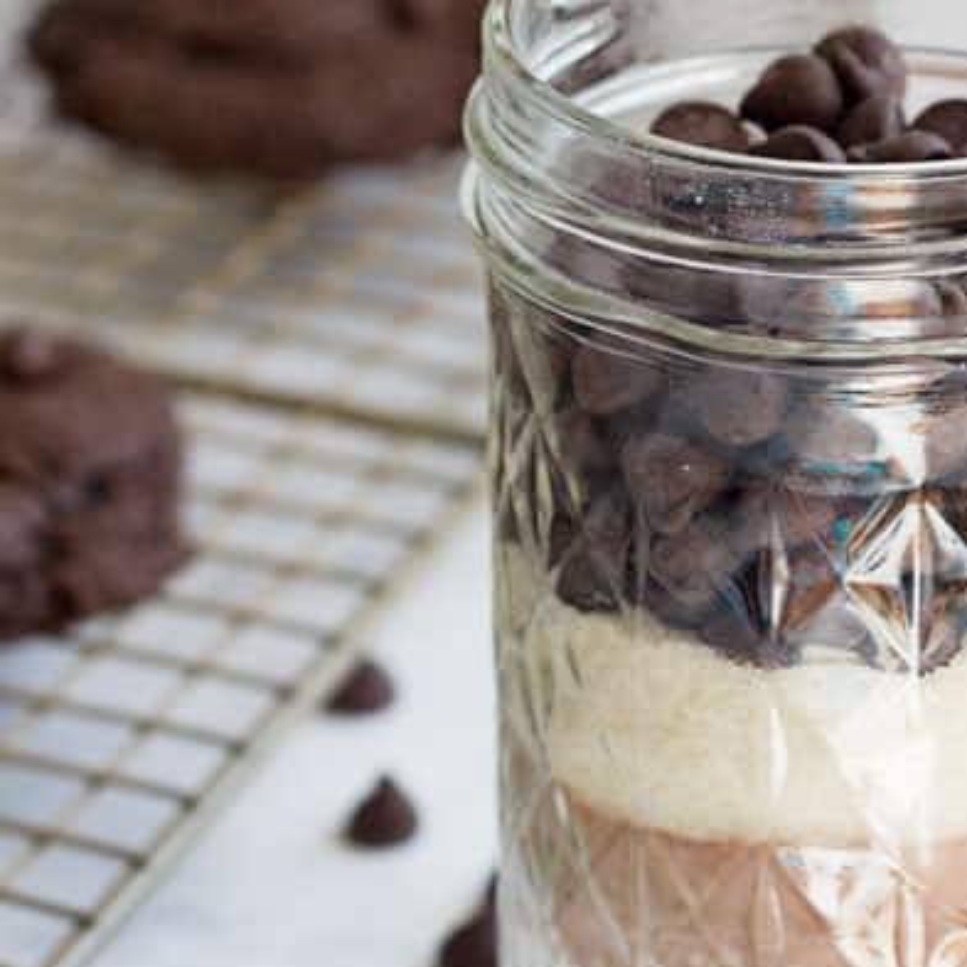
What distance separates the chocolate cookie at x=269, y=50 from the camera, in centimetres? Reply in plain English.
The camera is separated from the chocolate cookie at x=269, y=50 by 69.7 centimeters.
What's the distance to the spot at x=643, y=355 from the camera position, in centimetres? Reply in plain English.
The depth of the spot at x=643, y=355 is 44.4 centimeters.
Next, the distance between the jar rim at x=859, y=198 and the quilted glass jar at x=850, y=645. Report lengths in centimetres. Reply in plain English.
In the real scene, the jar rim at x=859, y=198 and the quilted glass jar at x=850, y=645 are separated by 4.2 centimeters, point to point.
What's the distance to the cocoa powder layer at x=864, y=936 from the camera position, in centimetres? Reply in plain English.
The depth of the cocoa powder layer at x=864, y=936 is 45.7 centimeters.
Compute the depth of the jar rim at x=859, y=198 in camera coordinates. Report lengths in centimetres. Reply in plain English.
The z-distance from the camera to the jar rim at x=859, y=198 is 43.2 centimeters.
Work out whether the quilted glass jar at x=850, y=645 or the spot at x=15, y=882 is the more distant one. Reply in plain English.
Measured from the camera, the farther of the quilted glass jar at x=850, y=645 and the spot at x=15, y=882 is the spot at x=15, y=882.
